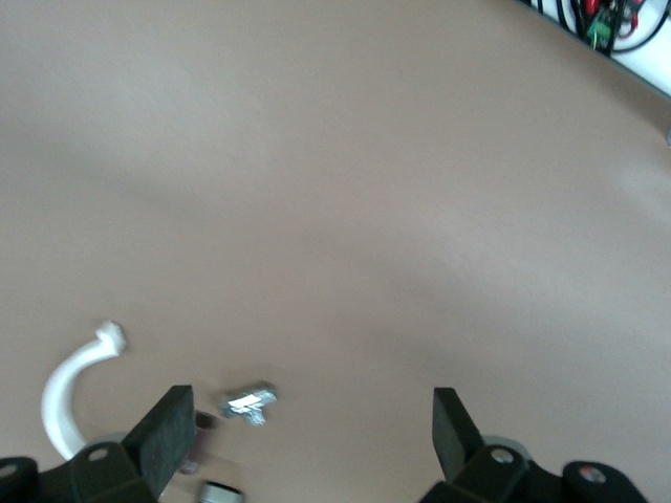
> For the log: distance between the spot at pixel <70, 402> and the spot at pixel <607, 352>? (Unit: cm) Just the number.
63.7
> Distance from the spot at pixel <633, 51> to the spot at pixel <71, 389>? (Unit: cm) Just the number.
71.9
> How far off is the spot at pixel <633, 51> from whoever took this picture? (Unit: cm) Just the number.
43.7
> Now find how far the spot at pixel <650, 270> is from the spot at pixel <87, 474>. (Unit: cm) Just the number.
58.4
> which is nearer, the spot at pixel <650, 270> or the spot at pixel <87, 474>
spot at pixel <87, 474>
